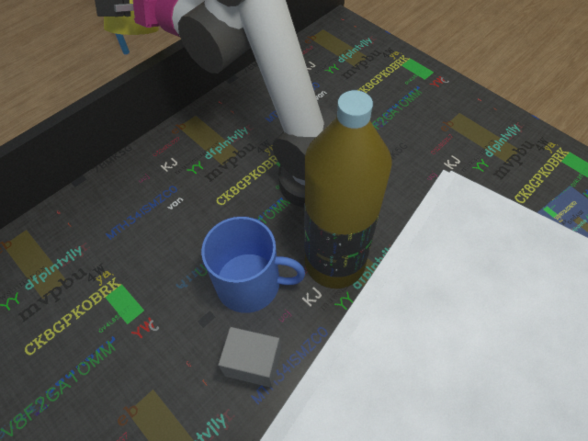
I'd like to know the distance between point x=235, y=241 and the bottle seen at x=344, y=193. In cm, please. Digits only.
23.3
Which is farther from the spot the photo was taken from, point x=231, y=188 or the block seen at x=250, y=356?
point x=231, y=188
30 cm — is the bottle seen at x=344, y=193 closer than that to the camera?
no
